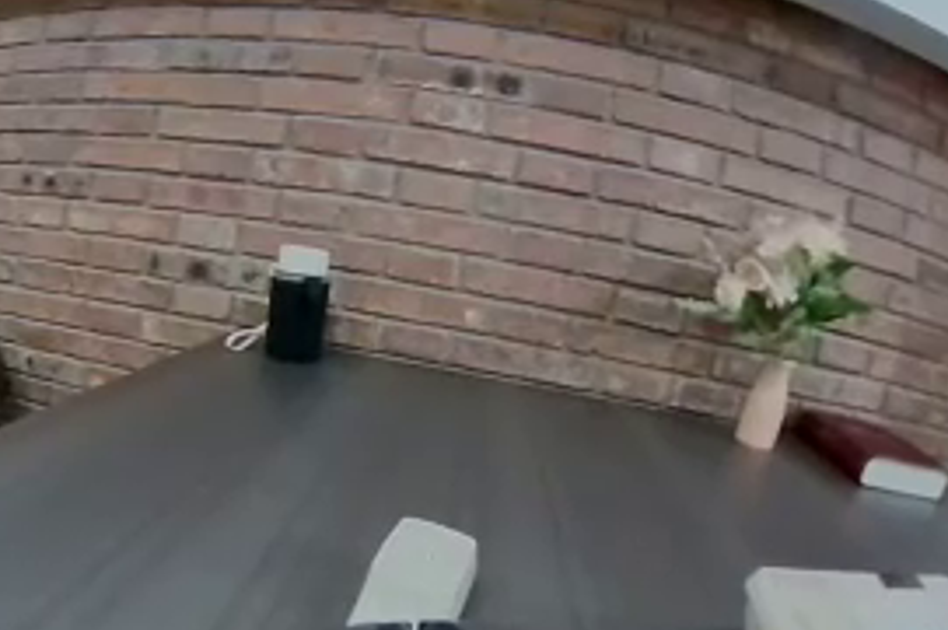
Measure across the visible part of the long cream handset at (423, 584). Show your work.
True size ≈ 5.0 cm
Edges: (371, 565), (466, 601)
Apparent size = √((466 − 371)² + (601 − 565)²) = 102 px
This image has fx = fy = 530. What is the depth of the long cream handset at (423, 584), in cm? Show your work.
Depth = focal length × true size / apparent size = 530 × 5.0 / 102 = 26.0 cm
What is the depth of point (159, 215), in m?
0.836
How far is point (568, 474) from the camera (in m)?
0.500
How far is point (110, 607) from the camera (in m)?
0.238
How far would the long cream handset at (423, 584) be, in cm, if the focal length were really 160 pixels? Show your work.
Depth = focal length × true size / apparent size = 160 × 5.0 / 102 = 7.8 cm
